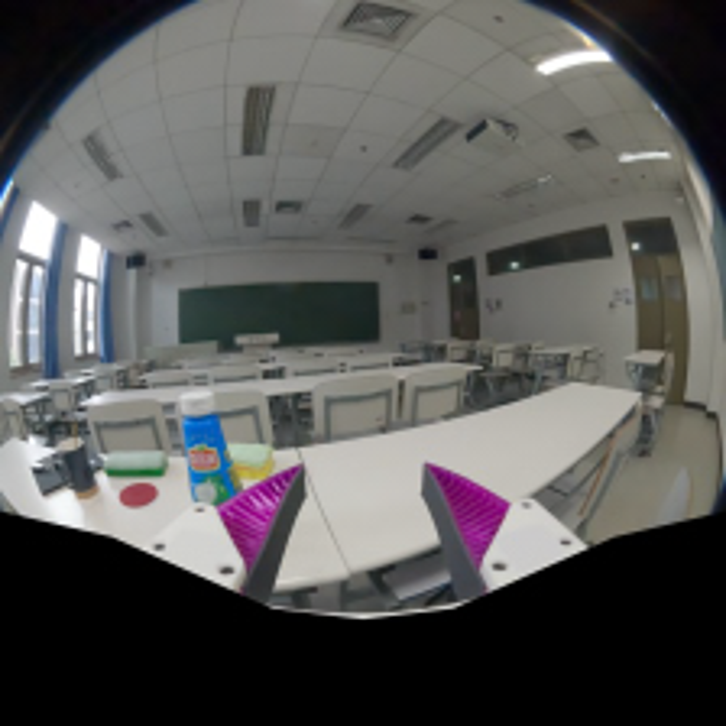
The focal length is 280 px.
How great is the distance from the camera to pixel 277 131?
1929mm

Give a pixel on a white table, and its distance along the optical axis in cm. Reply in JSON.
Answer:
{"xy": [487, 439], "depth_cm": 62.9}

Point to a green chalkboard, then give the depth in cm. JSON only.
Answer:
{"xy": [277, 312], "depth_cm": 590.6}

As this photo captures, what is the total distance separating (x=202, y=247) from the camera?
5084mm

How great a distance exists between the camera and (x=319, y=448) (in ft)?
2.083

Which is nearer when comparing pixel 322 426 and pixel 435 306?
pixel 322 426

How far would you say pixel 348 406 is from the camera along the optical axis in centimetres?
137.7

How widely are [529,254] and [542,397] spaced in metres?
4.745

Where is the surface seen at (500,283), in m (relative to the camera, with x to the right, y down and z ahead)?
(2.845, -1.624, 5.241)

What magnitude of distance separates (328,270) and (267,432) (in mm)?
5661

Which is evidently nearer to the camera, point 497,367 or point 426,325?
point 497,367

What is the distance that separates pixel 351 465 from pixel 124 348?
20.810 feet

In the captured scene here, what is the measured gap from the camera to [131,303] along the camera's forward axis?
433.7cm

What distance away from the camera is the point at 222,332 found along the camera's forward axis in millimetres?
5498

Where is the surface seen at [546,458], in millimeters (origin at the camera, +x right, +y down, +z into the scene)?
(385, 204, 480)

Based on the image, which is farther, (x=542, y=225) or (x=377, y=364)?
(x=542, y=225)

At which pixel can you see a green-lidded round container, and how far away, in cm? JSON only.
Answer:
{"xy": [137, 465], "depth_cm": 41.7}

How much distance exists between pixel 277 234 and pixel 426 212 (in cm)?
296.5

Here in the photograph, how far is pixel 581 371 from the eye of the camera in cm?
267.1

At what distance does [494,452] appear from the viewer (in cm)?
55.7
